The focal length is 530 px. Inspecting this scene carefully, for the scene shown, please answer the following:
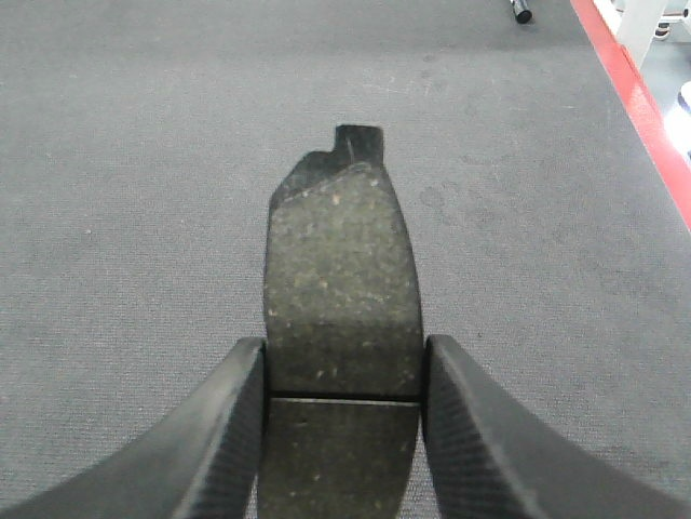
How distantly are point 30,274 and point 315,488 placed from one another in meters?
0.358

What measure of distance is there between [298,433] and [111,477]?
2.15 inches

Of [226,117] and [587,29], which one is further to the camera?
[587,29]

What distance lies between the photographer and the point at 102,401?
1.070ft

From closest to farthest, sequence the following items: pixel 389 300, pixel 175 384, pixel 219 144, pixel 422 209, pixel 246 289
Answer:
pixel 389 300 < pixel 175 384 < pixel 246 289 < pixel 422 209 < pixel 219 144

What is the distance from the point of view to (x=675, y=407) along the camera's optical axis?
1.045 feet

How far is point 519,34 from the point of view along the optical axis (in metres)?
0.625

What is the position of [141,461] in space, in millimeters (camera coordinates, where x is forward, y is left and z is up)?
(71, 27, -29)

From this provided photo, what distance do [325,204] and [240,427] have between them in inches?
1.98

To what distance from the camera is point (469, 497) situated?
8.8cm

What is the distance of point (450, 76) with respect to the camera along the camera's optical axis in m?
0.567

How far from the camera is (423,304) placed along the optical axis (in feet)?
1.219

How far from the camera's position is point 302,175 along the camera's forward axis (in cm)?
12.4

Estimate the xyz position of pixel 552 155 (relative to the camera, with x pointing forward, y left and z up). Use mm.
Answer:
(479, -185, 77)

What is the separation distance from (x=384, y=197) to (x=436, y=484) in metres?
0.061

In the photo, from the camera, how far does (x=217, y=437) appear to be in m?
0.079

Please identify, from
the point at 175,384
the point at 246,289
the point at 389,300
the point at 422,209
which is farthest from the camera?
the point at 422,209

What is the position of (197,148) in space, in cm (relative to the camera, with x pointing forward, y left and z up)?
(49.0, 13.5, 8.5)

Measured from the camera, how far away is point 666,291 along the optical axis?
1.233 ft

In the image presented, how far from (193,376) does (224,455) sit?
0.269 metres

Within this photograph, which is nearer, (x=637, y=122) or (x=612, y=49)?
(x=637, y=122)

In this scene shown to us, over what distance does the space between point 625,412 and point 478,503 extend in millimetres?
283

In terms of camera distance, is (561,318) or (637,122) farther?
(637,122)
